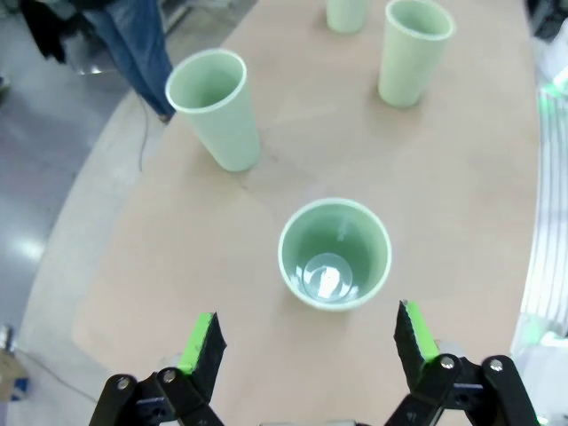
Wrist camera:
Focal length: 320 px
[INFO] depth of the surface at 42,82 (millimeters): 1949
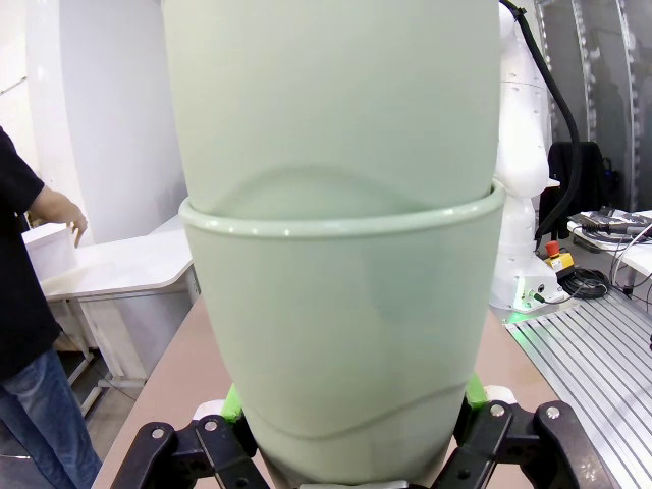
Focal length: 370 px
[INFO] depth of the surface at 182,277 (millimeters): 1153
